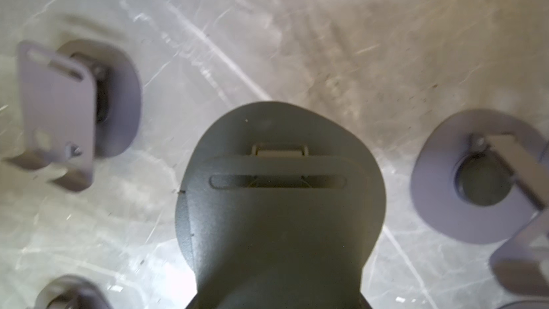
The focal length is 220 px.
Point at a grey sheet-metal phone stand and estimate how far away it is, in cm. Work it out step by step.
Location: (80, 85)
Edges: (68, 190), (83, 39)
Size in pixels = sqrt((83 - 68)^2 + (190 - 39)^2) = 152 px
Real size ≈ 10.7 cm
Depth = focal length * real size / size in pixels = 220 * 10.7 / 152 = 15.5 cm
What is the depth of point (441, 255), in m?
0.16
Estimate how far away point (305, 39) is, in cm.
15.3
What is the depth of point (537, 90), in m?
0.14
